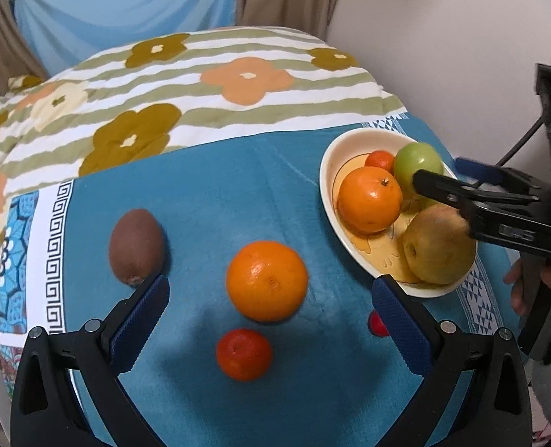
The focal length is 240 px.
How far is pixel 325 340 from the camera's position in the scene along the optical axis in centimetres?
17.4

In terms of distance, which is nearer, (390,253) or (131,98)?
(390,253)

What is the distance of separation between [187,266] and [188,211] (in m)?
0.05

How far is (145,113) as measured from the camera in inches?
20.16

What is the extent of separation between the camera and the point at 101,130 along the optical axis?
1.597 feet

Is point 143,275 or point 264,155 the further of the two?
point 264,155

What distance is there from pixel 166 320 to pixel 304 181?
18.4cm

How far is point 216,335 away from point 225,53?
873mm

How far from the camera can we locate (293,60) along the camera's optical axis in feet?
2.36

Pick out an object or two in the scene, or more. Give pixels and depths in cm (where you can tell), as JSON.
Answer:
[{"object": "small tangerine", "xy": [243, 353], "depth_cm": 13.8}, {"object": "blue cloth", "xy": [203, 185], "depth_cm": 22.8}, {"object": "kiwi", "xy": [136, 246], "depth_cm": 15.7}, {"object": "red fruit", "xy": [376, 325]}]

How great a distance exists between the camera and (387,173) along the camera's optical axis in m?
0.19

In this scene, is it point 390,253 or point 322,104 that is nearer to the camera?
point 390,253

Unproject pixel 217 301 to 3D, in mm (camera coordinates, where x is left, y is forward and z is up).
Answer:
(45, 180, -62)

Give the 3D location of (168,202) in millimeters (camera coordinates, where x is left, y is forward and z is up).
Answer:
(102, 215, 19)

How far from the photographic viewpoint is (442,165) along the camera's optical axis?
196 mm

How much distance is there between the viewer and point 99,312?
0.513ft

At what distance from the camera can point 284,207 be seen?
22.6cm

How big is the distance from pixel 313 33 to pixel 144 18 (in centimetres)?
95.9
